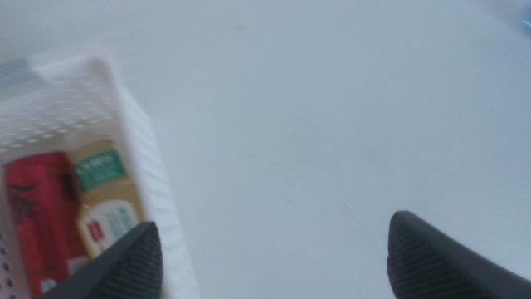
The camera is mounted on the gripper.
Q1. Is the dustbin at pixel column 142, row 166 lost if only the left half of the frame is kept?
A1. No

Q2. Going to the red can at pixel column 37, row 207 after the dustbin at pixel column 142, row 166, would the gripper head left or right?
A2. Left

